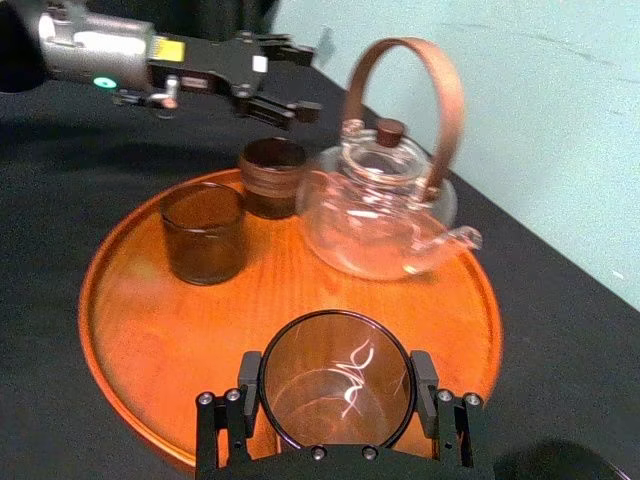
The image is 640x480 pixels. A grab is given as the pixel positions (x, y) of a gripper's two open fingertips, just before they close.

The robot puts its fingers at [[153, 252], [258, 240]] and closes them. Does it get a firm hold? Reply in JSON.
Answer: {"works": true}

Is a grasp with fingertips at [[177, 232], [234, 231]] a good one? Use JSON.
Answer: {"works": false, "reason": "too_narrow"}

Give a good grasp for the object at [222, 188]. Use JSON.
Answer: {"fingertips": [[150, 240], [258, 230]]}

